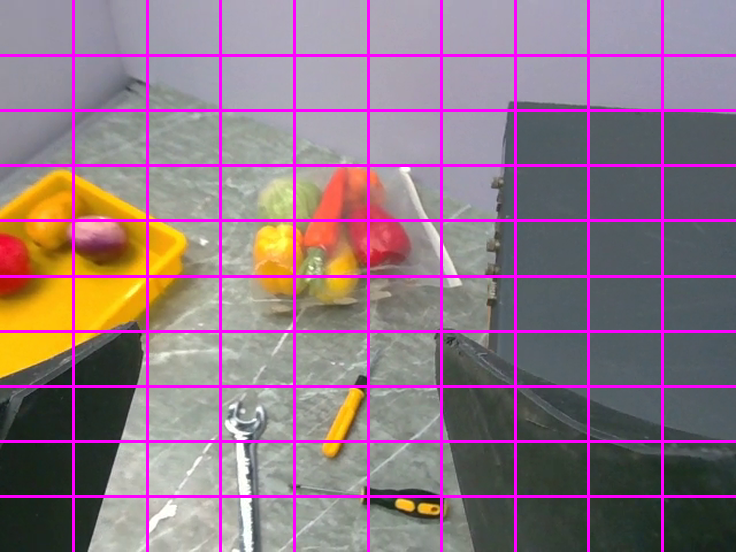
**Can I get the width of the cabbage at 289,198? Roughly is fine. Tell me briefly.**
My estimate is 8 cm.

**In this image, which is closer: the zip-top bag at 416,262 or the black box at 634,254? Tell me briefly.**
The black box is nearer the lens.

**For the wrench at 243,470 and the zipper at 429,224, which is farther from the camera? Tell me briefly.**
That would be the zipper.

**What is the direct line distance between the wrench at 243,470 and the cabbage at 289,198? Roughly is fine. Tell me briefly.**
Around 33 cm.

